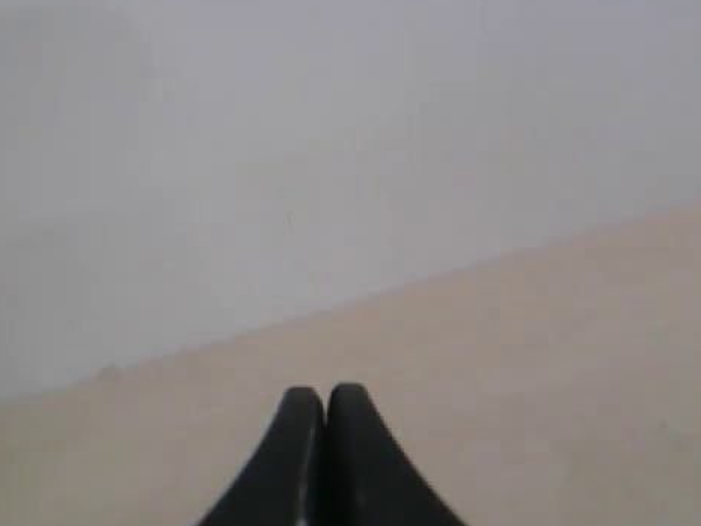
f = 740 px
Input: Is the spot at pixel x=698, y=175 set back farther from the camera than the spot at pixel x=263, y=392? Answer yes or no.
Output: Yes.
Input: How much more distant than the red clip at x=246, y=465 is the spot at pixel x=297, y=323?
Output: I don't see a red clip.
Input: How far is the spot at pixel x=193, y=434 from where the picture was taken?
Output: Looks like 580 mm.
